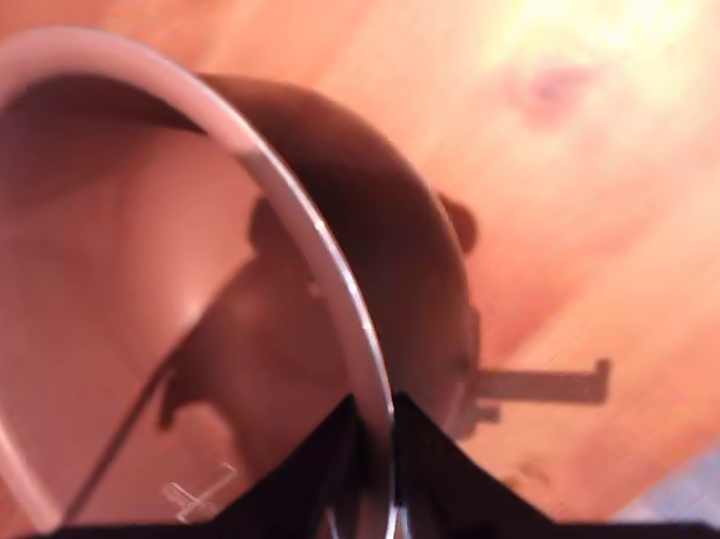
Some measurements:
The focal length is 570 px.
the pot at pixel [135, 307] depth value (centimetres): 22.9
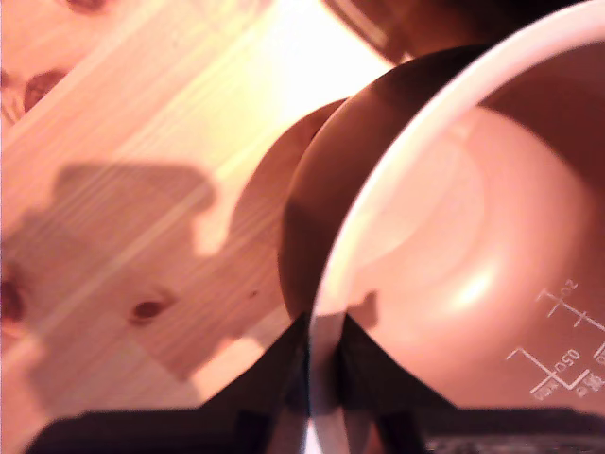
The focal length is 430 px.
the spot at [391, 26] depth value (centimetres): 25.2
